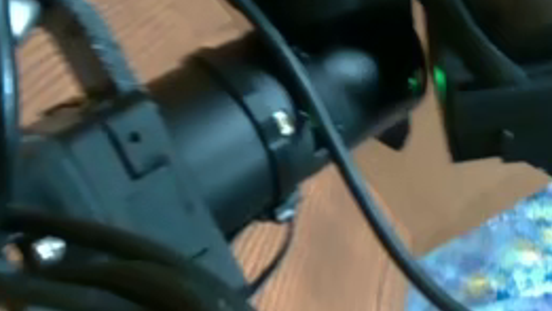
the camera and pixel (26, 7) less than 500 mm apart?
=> yes
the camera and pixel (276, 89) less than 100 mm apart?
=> no
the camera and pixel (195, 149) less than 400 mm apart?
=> yes
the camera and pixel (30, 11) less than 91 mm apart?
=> no
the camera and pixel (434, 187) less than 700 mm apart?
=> no
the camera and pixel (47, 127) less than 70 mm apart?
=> no
